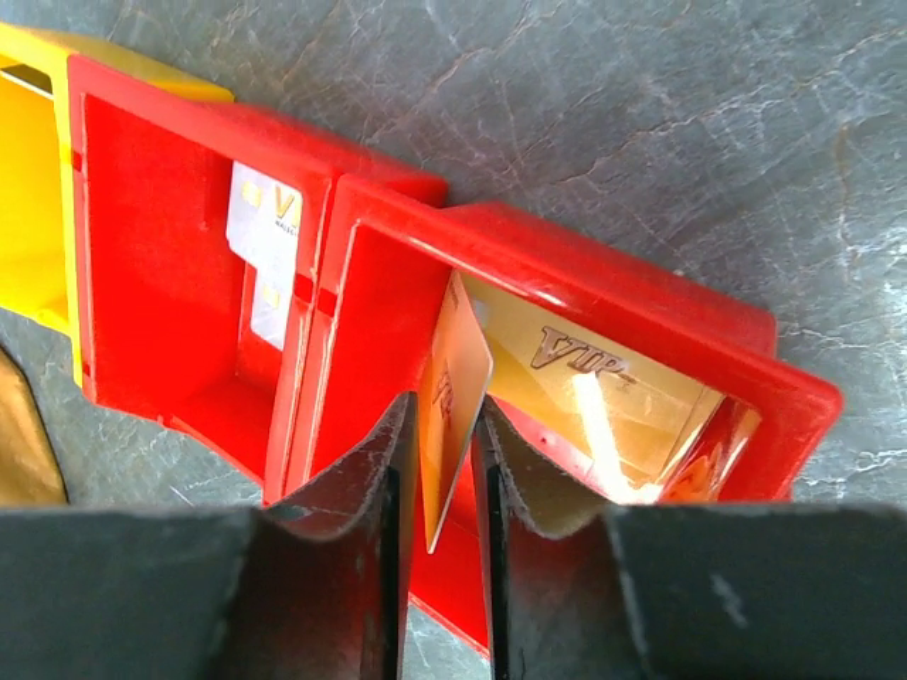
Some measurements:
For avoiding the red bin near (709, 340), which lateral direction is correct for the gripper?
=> left
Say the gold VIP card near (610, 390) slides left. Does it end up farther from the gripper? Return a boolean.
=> false
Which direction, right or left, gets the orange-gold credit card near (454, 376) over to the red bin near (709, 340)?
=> right
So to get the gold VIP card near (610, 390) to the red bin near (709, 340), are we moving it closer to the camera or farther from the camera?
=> closer
